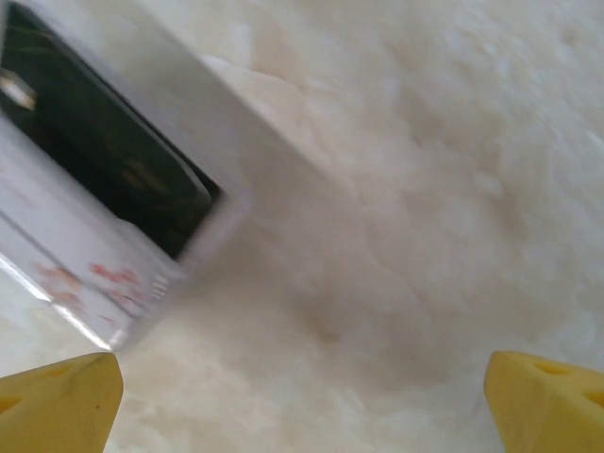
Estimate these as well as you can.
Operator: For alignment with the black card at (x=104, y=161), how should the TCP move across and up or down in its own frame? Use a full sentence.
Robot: To center the black card at (x=104, y=161) on the tool axis, the gripper moves 6.6 centimeters left and 4.0 centimeters up.
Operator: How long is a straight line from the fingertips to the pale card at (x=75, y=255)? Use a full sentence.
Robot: The distance separating the pale card at (x=75, y=255) from the fingertips is 9.1 centimeters.
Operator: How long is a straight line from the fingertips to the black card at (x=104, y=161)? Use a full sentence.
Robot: The distance separating the black card at (x=104, y=161) from the fingertips is 9.3 centimeters.
